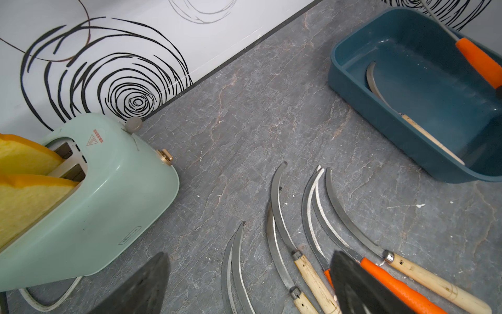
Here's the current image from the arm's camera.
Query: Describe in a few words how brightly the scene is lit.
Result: Fairly bright, even lighting
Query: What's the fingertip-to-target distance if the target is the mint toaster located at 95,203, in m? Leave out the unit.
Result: 0.222
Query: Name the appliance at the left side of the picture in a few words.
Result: A toaster
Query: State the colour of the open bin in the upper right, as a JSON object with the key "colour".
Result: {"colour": "dark teal"}
